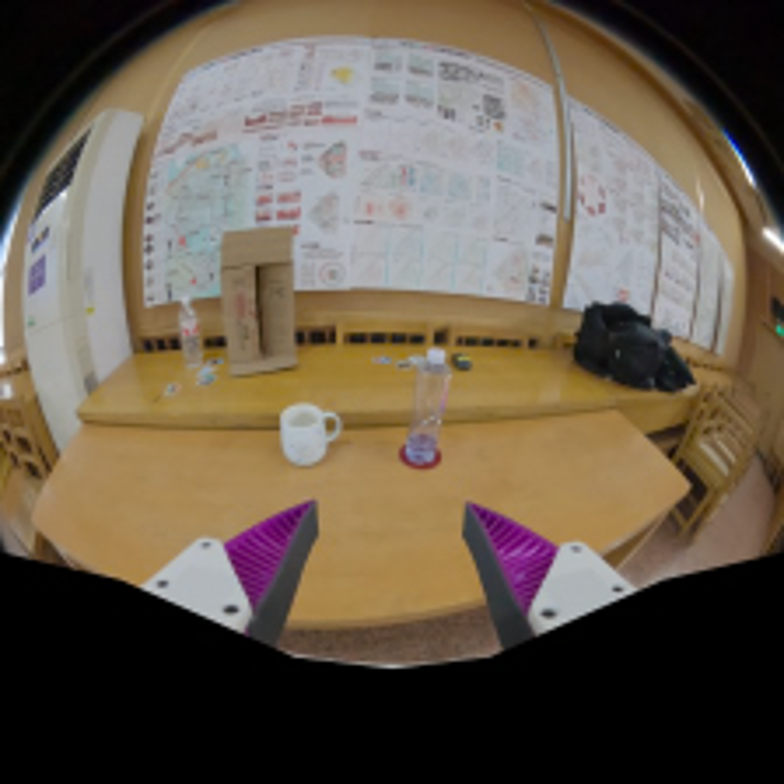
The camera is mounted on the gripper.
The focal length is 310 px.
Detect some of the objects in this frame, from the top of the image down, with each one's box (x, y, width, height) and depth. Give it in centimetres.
- brown cardboard box: [220, 228, 78, 146], 79.3 cm
- clear plastic bottle: [178, 298, 25, 70], 75.2 cm
- black bag: [574, 304, 119, 88], 89.8 cm
- clear plastic bottle: [406, 346, 46, 120], 52.3 cm
- white mug: [280, 402, 63, 64], 54.6 cm

